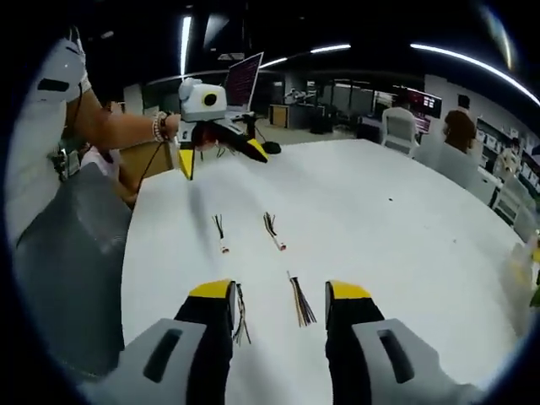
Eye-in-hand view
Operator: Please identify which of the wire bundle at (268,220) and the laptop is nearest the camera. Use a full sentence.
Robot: Between the wire bundle at (268,220) and the laptop, the one closer to the camera is the wire bundle.
